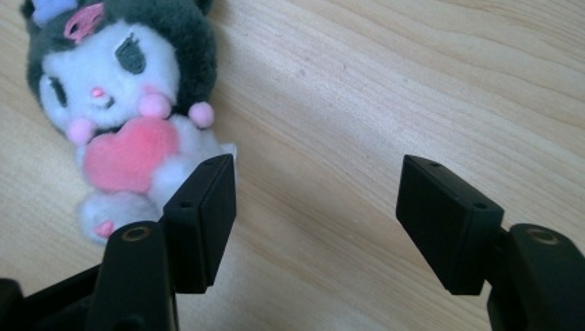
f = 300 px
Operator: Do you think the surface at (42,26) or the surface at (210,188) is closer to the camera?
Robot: surface at (210,188)
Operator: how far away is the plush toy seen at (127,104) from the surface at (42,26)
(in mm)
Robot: 48
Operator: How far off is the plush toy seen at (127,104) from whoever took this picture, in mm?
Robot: 104
